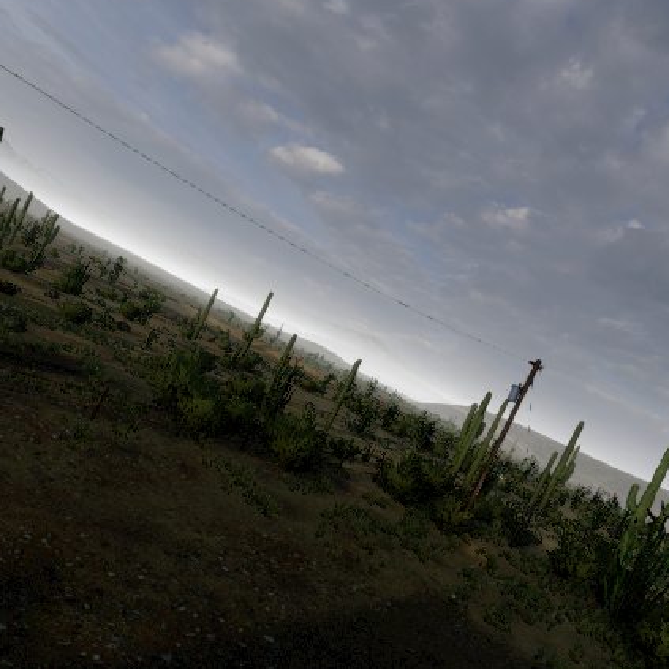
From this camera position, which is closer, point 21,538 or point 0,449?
point 21,538

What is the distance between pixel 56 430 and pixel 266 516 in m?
5.30

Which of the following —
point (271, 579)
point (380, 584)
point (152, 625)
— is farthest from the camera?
point (380, 584)

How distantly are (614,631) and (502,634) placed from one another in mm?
8290

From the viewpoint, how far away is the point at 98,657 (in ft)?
18.6

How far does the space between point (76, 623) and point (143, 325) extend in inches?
2146

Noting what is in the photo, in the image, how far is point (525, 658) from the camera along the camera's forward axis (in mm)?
11262

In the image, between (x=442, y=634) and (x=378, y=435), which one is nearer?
(x=442, y=634)

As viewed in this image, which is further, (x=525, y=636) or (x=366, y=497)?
(x=366, y=497)

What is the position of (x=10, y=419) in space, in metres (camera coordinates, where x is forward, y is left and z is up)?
(11.62, 7.01, -1.94)

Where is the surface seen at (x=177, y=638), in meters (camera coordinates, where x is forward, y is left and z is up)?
(6.59, 2.06, -4.06)

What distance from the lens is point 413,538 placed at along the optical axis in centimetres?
1703

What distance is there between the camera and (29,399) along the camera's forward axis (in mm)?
13534

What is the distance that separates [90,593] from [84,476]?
13.6 feet

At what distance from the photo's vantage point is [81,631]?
5.95 m

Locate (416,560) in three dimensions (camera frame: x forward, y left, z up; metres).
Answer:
(14.88, -2.57, -7.02)

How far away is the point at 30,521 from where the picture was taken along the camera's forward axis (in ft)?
25.9

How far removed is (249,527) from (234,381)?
19.1 m

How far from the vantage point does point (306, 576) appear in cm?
1055

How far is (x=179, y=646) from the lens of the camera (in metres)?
6.44

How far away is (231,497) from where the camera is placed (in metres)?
13.0

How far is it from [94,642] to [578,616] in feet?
57.2

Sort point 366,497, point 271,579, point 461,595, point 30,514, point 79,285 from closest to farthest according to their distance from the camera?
point 30,514, point 271,579, point 461,595, point 366,497, point 79,285
